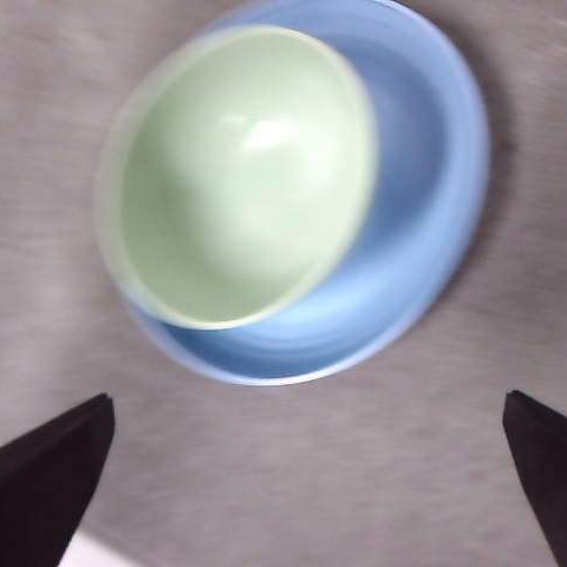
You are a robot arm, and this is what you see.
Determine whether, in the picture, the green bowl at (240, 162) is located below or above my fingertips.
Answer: The green bowl at (240, 162) appears above the fingertips in the picture.
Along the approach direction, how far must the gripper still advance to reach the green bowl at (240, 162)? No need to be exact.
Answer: 0.18 meters.
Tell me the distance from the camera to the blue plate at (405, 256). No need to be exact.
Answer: About 0.26 meters.
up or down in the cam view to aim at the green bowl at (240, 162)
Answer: Direction: up.
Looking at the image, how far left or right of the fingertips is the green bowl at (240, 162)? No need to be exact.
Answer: Around 0.04 meters to the left.
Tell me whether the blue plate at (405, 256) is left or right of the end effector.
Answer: For the blue plate at (405, 256), it's right.
